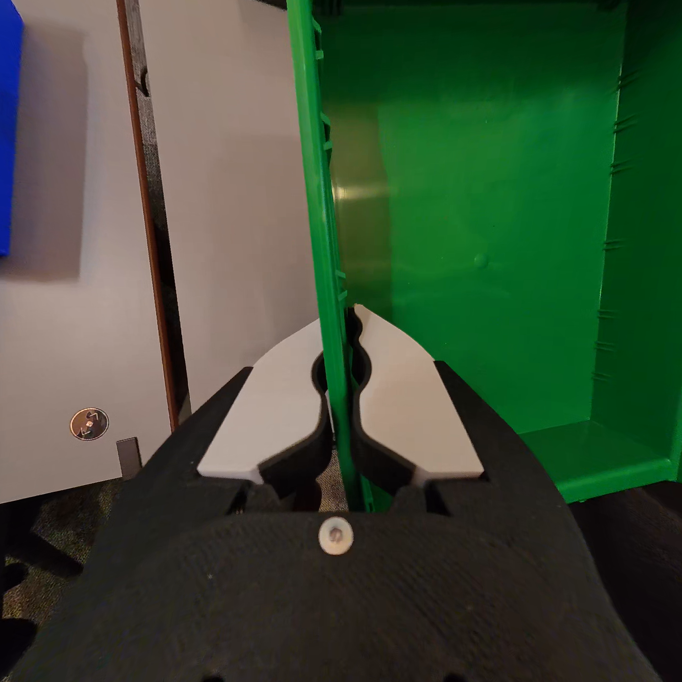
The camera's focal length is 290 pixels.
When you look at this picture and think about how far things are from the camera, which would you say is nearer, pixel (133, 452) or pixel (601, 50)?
pixel (601, 50)

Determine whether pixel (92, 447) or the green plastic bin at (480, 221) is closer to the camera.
the green plastic bin at (480, 221)

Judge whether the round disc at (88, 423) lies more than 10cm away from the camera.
yep

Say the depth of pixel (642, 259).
~17.0cm

